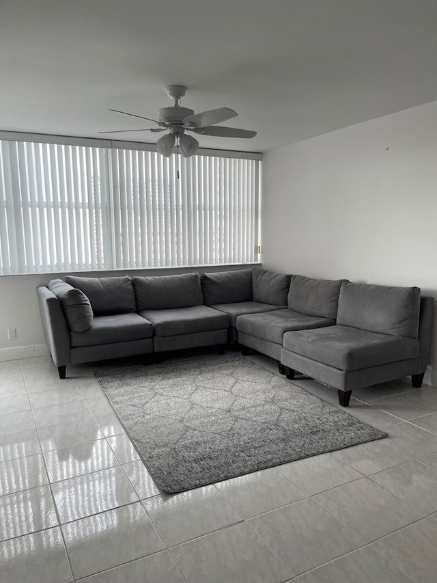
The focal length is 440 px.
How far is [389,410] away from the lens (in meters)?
3.46

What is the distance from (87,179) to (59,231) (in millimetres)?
701

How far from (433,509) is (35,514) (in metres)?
2.04

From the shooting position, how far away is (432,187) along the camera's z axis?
3857 mm

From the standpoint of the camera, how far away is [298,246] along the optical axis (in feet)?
18.4

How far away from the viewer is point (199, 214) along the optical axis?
5.92 meters

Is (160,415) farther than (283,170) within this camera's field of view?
No

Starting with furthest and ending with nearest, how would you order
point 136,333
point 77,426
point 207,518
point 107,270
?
point 107,270, point 136,333, point 77,426, point 207,518

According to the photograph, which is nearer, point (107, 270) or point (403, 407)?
point (403, 407)

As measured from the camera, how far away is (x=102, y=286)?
502cm

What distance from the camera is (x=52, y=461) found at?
2.75 meters

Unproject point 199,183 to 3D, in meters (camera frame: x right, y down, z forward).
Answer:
(-0.25, -1.45, 5.88)

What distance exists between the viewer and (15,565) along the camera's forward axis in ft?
6.20

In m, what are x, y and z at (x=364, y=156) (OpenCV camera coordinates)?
(1.51, -1.39, 4.52)

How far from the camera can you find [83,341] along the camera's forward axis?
4285mm

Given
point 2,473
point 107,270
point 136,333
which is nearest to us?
point 2,473

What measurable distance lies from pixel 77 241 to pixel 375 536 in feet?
14.3

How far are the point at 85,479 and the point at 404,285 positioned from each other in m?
3.24

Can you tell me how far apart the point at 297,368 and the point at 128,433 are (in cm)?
167

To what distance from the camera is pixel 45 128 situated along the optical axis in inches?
180

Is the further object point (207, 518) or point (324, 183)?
point (324, 183)

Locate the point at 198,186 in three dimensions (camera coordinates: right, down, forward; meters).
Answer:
(-0.27, -1.41, 5.88)

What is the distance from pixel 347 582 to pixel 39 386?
320 centimetres
